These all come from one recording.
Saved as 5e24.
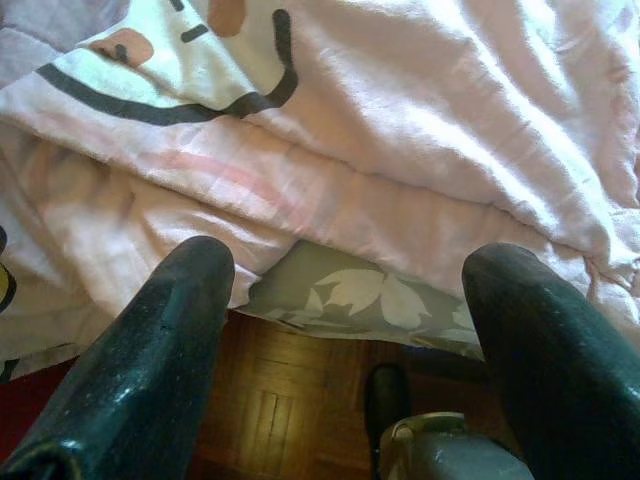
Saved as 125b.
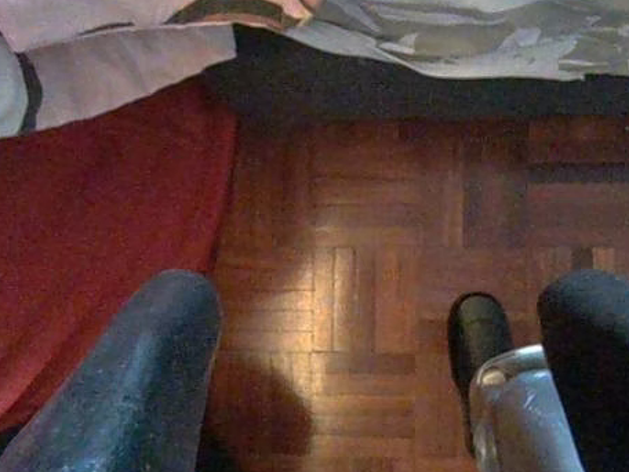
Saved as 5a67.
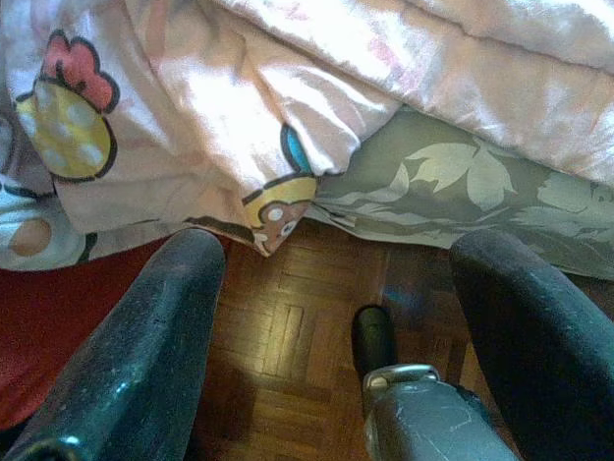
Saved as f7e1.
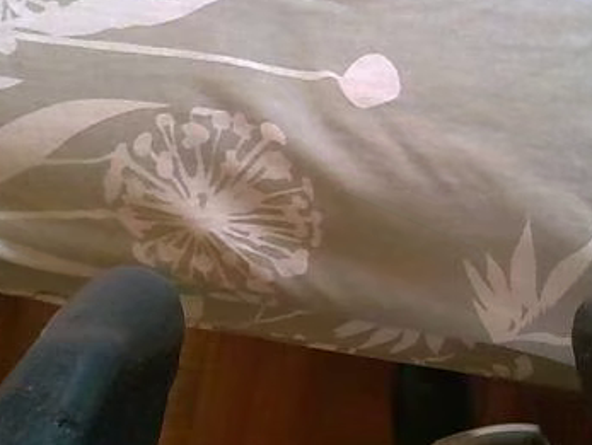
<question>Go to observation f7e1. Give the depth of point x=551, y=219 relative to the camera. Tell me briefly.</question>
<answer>Roughly 237 millimeters from the viewpoint.</answer>
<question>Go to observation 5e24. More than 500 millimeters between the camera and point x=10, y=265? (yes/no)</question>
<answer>No</answer>
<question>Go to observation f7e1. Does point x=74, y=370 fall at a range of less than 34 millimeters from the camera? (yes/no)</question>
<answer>No</answer>
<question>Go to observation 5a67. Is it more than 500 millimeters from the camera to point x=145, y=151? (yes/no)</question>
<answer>No</answer>
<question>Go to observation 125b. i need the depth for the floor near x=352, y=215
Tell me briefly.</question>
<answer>Approximately 675 millimeters.</answer>
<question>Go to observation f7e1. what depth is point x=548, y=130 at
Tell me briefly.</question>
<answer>About 236 millimeters.</answer>
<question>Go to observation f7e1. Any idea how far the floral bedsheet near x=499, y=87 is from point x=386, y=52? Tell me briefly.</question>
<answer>Around 42 millimeters.</answer>
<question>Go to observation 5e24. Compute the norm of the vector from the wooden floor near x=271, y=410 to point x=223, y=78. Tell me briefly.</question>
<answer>~577 millimeters</answer>
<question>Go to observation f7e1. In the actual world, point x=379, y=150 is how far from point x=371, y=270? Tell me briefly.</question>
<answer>Estimated: 48 millimeters.</answer>
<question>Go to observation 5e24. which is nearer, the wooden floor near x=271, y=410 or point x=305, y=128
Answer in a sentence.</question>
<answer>Point x=305, y=128 is the nearer one.</answer>
